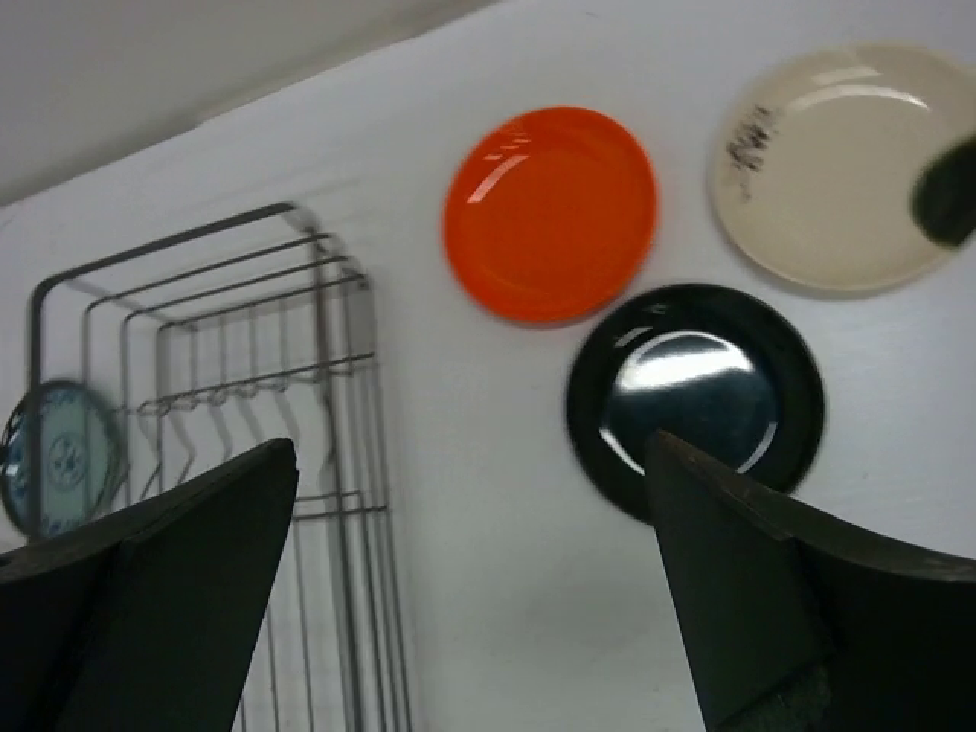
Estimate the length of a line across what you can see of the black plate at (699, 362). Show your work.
Actual span ≈ 14.9 cm
Edges: (568, 424), (816, 370)
Span in pixels = √((816 − 568)² + (424 − 370)²) = 254 px
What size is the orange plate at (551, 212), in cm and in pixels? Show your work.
Actual span ≈ 15.4 cm
Edges: (550, 109), (550, 322)
Span in pixels = 322 − 109 = 213 px
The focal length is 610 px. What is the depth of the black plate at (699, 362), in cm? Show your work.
Depth = focal length × actual span ÷ span in pixels = 610 × 14.9 ÷ 254 = 35.8 cm
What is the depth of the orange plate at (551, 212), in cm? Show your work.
Depth = focal length × actual span ÷ span in pixels = 610 × 15.4 ÷ 213 = 44.1 cm
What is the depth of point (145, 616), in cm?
8.4
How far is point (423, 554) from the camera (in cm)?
42.7
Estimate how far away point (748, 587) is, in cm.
8.9
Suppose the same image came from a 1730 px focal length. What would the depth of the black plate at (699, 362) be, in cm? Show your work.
Depth = focal length × actual span ÷ span in pixels = 1730 × 14.9 ÷ 254 = 101.5 cm
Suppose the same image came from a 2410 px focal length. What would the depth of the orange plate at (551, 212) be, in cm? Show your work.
Depth = focal length × actual span ÷ span in pixels = 2410 × 15.4 ÷ 213 = 174.2 cm
